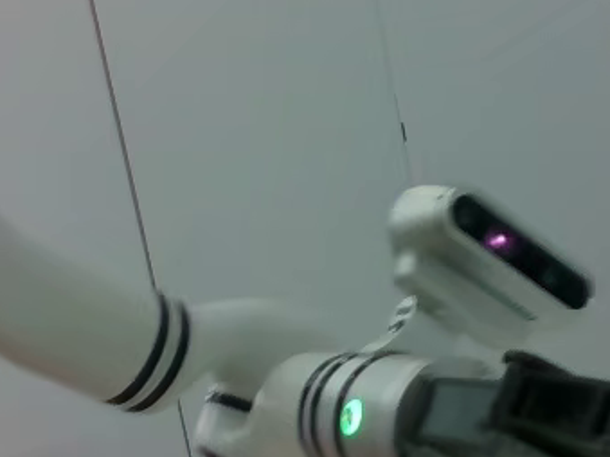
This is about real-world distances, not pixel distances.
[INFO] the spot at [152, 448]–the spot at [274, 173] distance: 40 cm
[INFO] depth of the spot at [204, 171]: 138 cm
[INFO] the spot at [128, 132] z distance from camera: 139 cm
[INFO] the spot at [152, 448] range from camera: 143 cm
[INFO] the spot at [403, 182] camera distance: 136 cm
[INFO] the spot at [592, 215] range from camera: 133 cm
